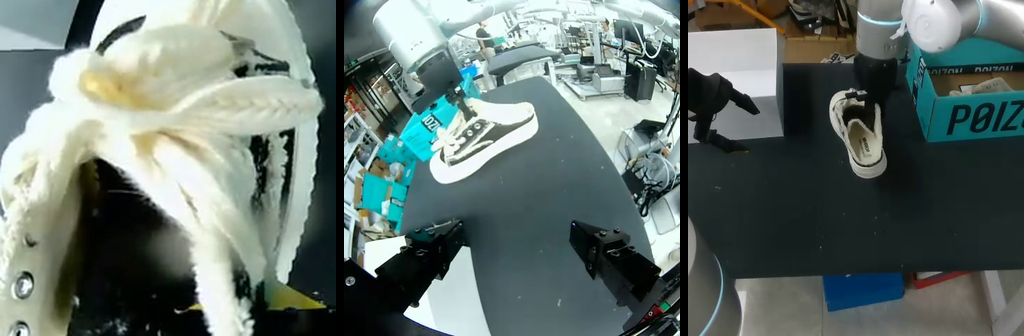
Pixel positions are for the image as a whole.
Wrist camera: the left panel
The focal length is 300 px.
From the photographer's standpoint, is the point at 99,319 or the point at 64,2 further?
the point at 64,2

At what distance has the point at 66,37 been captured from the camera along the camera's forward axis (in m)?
0.266

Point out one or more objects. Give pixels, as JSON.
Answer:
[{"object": "tongue", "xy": [224, 305]}]

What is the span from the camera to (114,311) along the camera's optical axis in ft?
0.272

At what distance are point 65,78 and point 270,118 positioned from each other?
60 millimetres

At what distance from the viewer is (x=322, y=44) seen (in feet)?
0.598

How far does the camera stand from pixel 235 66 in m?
0.083

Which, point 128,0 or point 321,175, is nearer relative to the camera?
point 128,0

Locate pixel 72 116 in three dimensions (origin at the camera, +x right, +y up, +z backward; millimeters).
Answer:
(-28, 15, -82)

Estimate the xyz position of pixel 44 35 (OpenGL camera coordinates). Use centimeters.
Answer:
(-12.3, 11.8, -24.0)

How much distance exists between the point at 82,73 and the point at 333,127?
0.177 metres

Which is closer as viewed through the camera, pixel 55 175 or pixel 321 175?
pixel 55 175

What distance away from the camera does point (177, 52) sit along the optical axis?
7.8cm

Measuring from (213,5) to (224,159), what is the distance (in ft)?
0.174

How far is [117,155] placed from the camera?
3.13 inches

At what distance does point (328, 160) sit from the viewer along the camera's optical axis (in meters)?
0.189

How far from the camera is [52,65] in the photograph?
27.5 cm

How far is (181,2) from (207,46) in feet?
0.081
